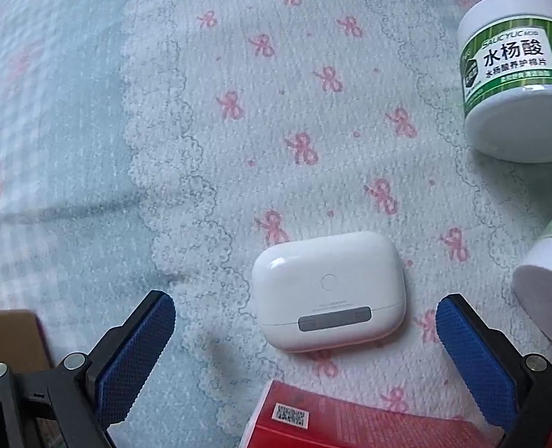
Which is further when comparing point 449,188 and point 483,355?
point 449,188

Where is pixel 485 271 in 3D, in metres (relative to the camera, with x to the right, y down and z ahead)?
(0.106, 0.026, 0.136)

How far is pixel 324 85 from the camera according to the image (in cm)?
15.6

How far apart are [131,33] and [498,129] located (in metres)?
0.230

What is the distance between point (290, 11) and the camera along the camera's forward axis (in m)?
0.165

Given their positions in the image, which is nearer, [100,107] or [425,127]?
[425,127]

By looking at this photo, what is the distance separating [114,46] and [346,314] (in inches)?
8.70

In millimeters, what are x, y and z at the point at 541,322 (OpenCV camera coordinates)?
(140, 56, 120)

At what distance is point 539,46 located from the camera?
0.080 meters

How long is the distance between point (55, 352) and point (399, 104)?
0.255 meters

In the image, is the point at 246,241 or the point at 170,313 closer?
the point at 170,313

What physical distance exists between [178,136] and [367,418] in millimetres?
168

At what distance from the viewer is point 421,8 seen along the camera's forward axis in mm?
159

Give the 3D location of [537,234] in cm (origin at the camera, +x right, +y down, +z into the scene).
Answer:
(14.6, 0.8, 13.5)

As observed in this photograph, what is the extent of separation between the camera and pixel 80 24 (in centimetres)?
18.7

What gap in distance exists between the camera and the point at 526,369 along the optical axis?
0.060 m

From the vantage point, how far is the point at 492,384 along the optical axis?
0.222 ft

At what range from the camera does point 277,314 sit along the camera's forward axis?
13.7 cm

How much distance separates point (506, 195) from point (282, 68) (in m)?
0.143

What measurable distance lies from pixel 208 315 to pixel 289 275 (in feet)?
0.149

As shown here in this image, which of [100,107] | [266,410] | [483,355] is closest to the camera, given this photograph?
[483,355]

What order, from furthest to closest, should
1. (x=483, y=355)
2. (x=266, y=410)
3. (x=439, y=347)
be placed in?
(x=439, y=347)
(x=266, y=410)
(x=483, y=355)

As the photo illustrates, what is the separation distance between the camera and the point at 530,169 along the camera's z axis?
0.459ft
